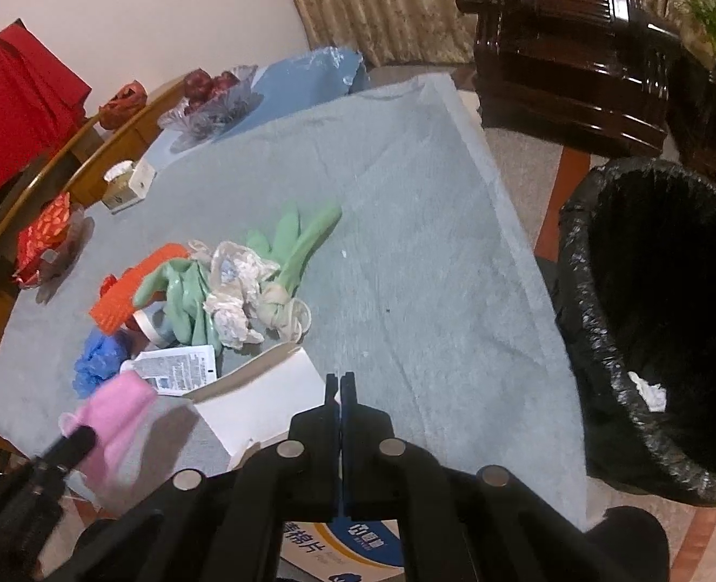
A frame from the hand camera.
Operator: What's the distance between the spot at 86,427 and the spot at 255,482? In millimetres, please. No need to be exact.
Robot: 183 mm
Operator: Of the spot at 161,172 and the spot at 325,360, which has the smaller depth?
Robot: the spot at 325,360
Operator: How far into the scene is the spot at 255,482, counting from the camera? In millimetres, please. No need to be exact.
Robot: 62 mm
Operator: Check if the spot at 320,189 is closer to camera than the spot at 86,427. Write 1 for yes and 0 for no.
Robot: 0
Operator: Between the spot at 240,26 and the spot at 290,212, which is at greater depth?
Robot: the spot at 240,26
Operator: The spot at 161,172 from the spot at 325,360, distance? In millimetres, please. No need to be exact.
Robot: 612 mm
